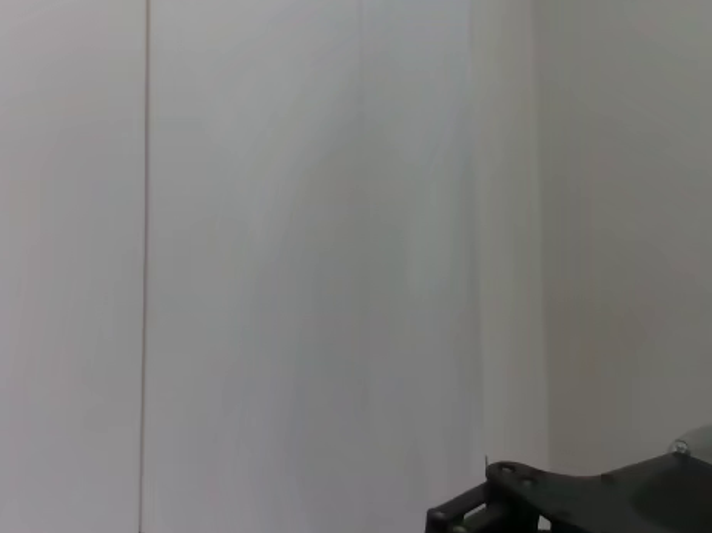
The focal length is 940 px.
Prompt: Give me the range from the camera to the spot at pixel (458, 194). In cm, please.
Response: 125.0

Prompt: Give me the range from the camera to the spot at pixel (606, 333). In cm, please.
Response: 158.4

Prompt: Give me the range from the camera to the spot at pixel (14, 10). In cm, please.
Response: 55.8

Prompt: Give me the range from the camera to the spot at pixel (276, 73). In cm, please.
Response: 83.0

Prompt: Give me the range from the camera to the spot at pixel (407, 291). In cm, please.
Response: 106.7

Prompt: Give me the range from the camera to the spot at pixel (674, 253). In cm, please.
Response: 154.4

